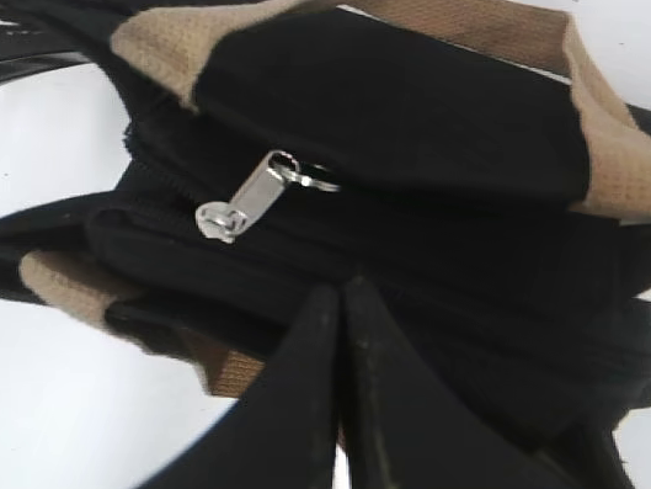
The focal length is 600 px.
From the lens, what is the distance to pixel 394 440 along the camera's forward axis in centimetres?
7.1

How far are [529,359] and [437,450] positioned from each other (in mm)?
78

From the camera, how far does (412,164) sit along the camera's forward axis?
14.6 centimetres

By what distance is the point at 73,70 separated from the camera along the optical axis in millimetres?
341

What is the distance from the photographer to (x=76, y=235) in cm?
16.6

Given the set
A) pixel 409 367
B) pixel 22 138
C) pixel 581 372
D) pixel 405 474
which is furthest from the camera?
pixel 22 138

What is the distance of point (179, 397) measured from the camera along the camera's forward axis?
35.7cm

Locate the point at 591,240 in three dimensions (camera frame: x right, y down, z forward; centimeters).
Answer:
(6.6, -0.1, 14.9)

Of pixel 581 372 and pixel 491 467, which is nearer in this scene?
pixel 491 467

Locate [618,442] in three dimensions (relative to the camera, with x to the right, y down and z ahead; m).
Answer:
(0.150, 0.101, 0.314)

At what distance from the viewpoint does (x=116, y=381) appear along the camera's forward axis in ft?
1.191

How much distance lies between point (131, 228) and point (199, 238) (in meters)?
0.018

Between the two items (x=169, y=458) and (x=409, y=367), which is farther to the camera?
(x=169, y=458)

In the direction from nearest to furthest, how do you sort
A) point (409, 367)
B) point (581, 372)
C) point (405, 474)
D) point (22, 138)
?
1. point (405, 474)
2. point (409, 367)
3. point (581, 372)
4. point (22, 138)

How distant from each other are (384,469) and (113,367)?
0.327 meters

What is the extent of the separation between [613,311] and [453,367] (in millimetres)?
41

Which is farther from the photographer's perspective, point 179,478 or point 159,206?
point 159,206

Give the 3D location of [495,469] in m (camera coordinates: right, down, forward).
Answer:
(0.018, 0.024, 0.065)

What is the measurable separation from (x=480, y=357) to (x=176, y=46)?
105 mm

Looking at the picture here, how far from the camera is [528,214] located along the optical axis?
0.150 meters

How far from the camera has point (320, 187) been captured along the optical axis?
0.152 m

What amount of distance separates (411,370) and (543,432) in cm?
6.7

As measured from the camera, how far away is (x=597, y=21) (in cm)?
28.6
